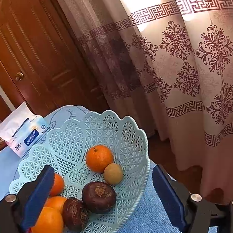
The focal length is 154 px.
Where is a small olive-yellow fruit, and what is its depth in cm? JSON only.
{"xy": [113, 173], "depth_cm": 18.7}
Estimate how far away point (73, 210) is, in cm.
15.0
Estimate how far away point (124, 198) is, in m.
0.165
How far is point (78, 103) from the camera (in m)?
1.354
